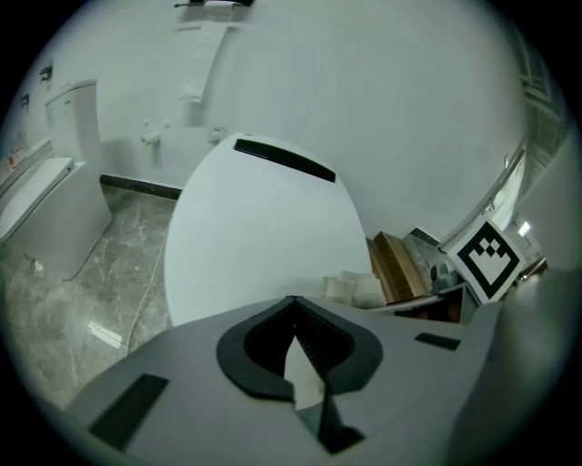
The estimated depth of point (369, 303) from the camera is 139 mm.
The camera sees the lid at (263, 237) at a depth of 211 mm.
From the lens, point (340, 136) is about 535 mm away.
Looking at point (415, 188) and point (341, 112), the one further back is point (415, 188).
Depth-wise, of point (255, 138) and point (207, 189), the nearer is point (207, 189).
Seen from the camera, point (356, 116) lies at a depth of 460 mm.
